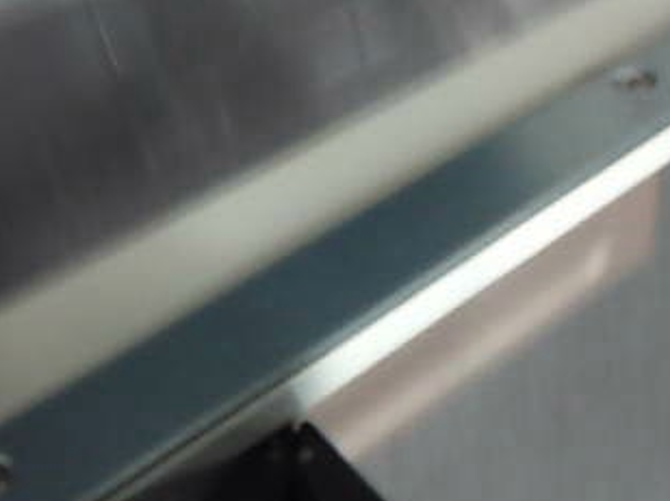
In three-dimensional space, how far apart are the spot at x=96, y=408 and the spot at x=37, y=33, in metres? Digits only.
0.159
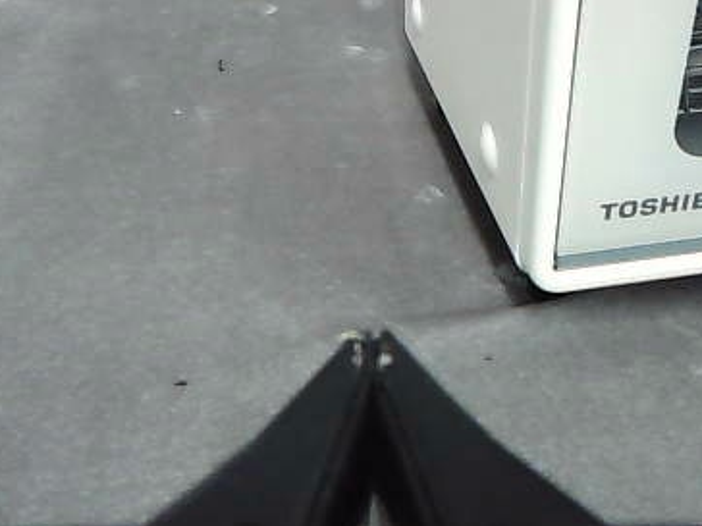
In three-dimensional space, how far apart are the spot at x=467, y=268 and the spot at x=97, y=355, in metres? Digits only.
0.134
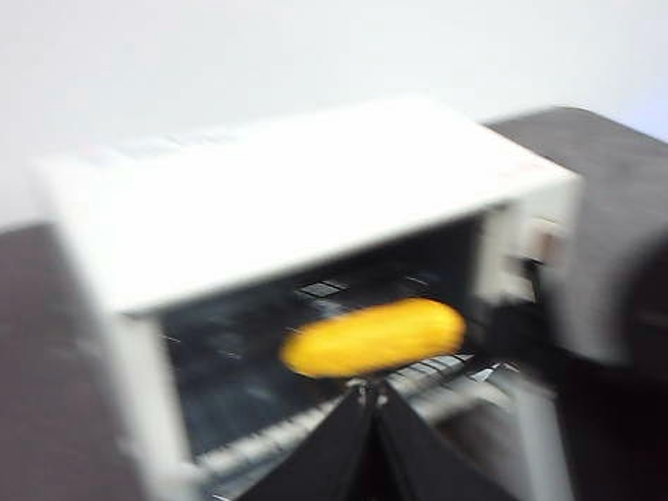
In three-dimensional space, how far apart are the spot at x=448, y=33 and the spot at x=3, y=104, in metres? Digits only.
0.593
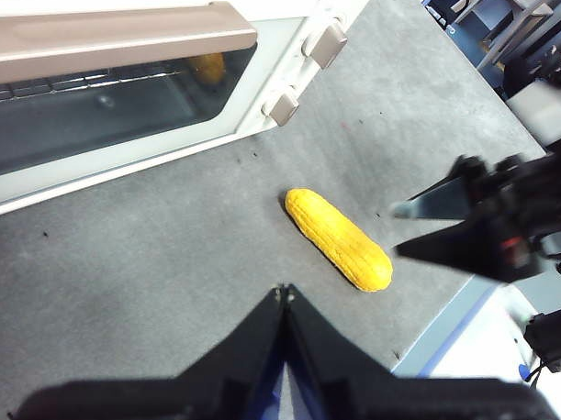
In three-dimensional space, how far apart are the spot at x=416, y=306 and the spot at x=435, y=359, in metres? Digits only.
0.055
